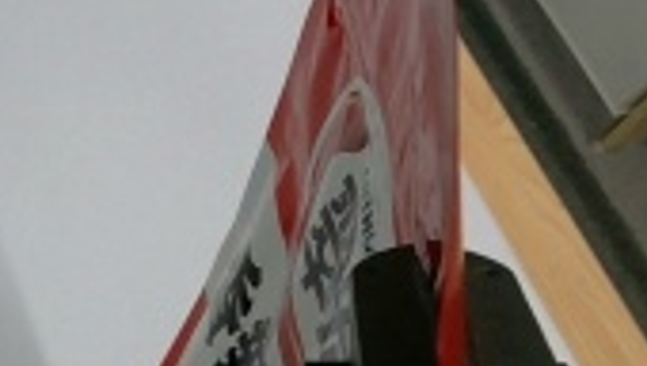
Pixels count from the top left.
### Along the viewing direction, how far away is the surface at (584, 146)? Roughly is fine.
I'd estimate 161 centimeters.

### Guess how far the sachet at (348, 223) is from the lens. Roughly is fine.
Estimated at 14 centimeters.

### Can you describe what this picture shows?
A black gripper is holding a red and white plastic package with dark printed characters, in front of a pale surface with a wooden edge at the right.

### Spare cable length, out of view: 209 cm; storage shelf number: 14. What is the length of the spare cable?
The spare cable is 209 cm long.

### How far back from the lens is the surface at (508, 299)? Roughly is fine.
Around 9 centimeters.

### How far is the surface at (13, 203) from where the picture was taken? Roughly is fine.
Approximately 38 centimeters.

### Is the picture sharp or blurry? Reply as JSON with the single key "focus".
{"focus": "blurry"}

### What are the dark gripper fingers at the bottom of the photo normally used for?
They are used for grasping and holding objects.

